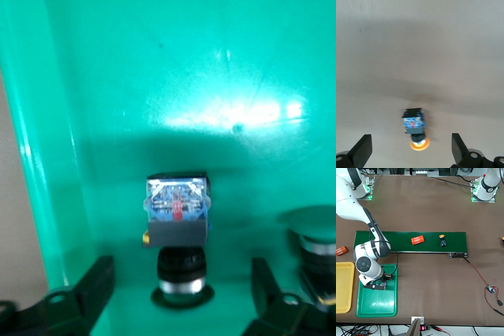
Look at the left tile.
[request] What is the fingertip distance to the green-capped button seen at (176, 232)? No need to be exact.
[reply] Around 3 cm to the green-capped button seen at (176, 232).
